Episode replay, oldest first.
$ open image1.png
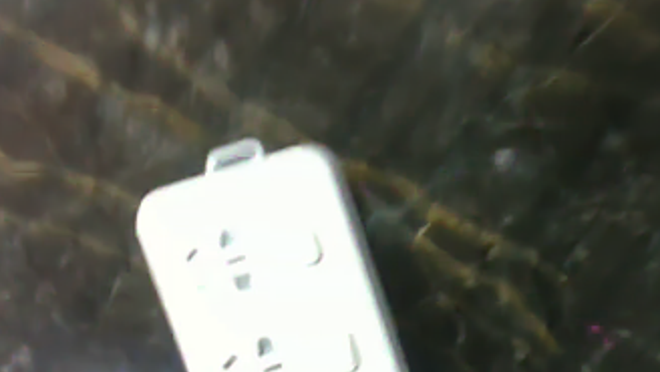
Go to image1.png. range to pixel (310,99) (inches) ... 14.0
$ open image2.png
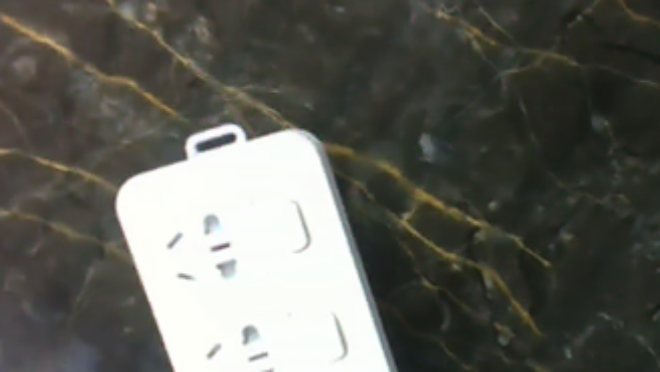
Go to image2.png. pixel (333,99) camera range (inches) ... 13.7
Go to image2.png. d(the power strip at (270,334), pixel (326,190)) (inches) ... 2.2
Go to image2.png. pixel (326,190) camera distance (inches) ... 12.7
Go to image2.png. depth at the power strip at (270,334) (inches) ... 12.9
